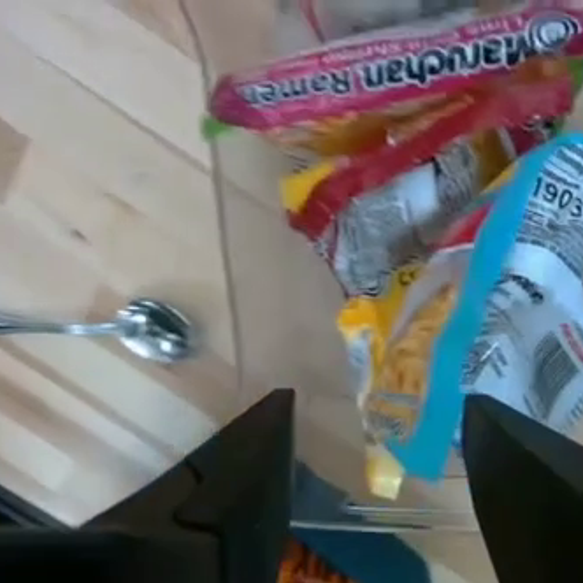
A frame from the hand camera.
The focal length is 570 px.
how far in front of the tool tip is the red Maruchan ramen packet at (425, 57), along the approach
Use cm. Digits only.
10.4

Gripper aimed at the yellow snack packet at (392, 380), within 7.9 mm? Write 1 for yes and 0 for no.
0

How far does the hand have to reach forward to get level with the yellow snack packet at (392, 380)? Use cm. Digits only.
4.9

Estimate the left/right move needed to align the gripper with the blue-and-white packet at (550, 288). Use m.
right 0.050

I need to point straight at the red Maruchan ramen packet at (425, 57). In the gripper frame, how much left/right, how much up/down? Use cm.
right 2.1, then up 7.0

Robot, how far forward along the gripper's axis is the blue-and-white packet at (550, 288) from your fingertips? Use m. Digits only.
0.053

